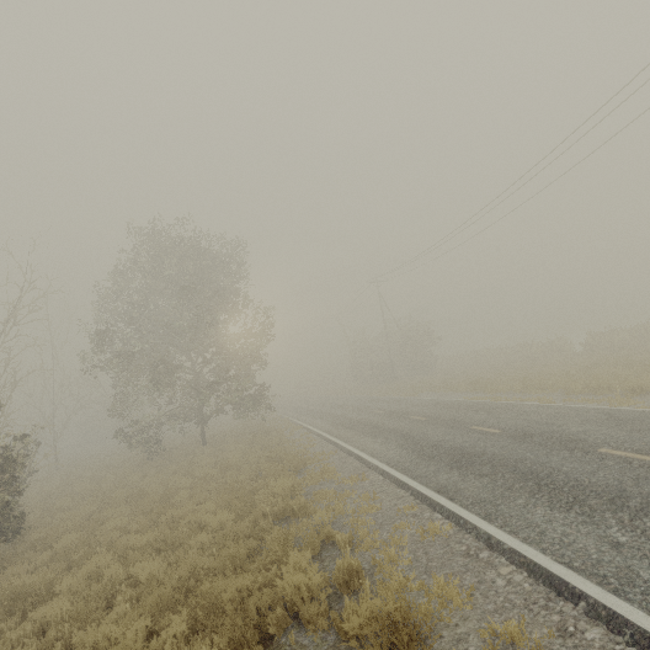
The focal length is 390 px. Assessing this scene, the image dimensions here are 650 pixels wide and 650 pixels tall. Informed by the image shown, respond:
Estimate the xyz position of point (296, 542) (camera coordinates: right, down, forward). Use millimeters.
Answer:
(-605, 4506, 8229)

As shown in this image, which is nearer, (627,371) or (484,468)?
(484,468)

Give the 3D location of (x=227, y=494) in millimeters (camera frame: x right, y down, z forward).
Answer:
(-2843, 4917, 11499)

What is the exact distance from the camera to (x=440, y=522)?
749 centimetres

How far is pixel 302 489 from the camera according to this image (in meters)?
11.5

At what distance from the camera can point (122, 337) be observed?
2416cm

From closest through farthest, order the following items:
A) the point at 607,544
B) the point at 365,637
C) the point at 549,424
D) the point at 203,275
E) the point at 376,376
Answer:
the point at 365,637 → the point at 607,544 → the point at 549,424 → the point at 203,275 → the point at 376,376

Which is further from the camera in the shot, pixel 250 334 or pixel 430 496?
pixel 250 334

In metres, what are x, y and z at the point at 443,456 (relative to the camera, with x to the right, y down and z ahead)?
(3.28, 3.64, 10.96)

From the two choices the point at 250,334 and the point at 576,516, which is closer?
the point at 576,516

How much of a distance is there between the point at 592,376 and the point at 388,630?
16.1m

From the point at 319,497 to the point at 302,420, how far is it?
17441 millimetres

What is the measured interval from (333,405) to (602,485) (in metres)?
25.7

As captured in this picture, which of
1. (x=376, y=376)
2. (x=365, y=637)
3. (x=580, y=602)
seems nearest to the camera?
(x=580, y=602)

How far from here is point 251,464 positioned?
16784mm

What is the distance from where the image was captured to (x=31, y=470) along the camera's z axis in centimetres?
1711

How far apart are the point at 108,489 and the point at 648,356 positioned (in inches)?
1049

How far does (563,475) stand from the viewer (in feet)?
25.2

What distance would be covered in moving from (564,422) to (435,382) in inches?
744
